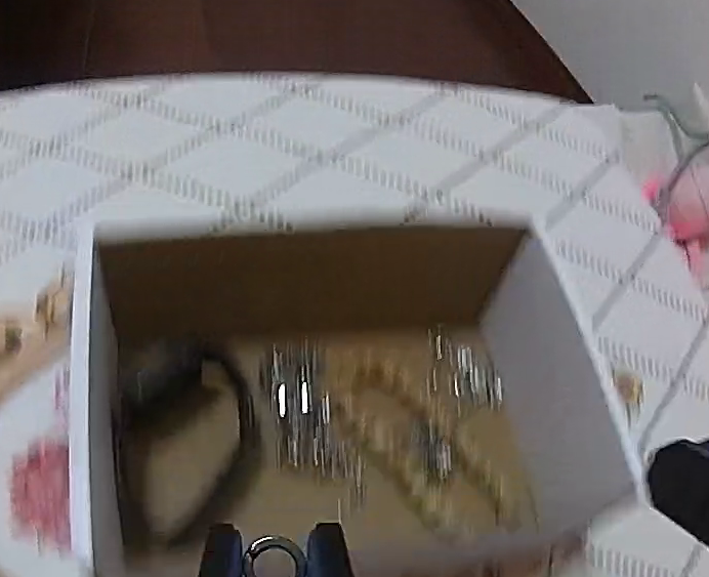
Q1. How far is it from pixel 194,127 over to the white open box seen at 552,336? A rough figure will do.
A1. 24 centimetres

Q2. Which one is more in the foreground, pixel 537,174 or the white open box seen at 552,336?
A2. the white open box seen at 552,336

Q3. How far is pixel 275,109 from me, looking through this camera? A rough figure will do.
A3. 38 centimetres

Q4. Along the viewing direction, how far away is pixel 456,477? A rough figure will do.
A4. 25 centimetres

